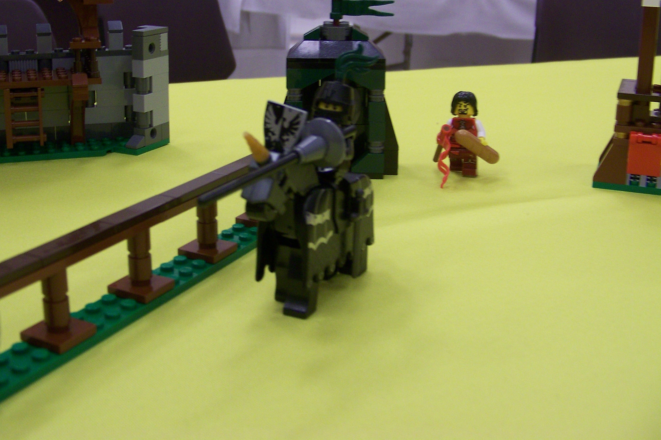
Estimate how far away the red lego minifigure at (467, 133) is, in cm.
42.8
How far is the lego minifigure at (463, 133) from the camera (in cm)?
42.8
